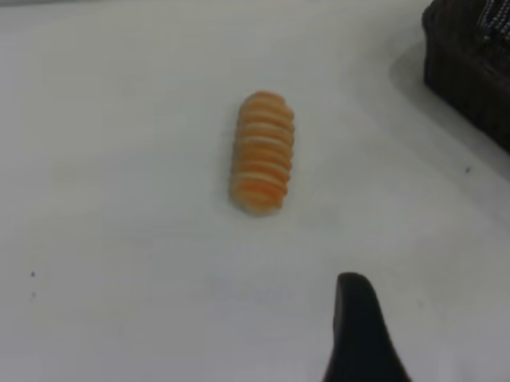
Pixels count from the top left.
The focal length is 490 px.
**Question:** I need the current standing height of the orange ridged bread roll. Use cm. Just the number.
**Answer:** 4.2

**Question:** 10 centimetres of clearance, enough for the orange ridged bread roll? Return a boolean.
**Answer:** True

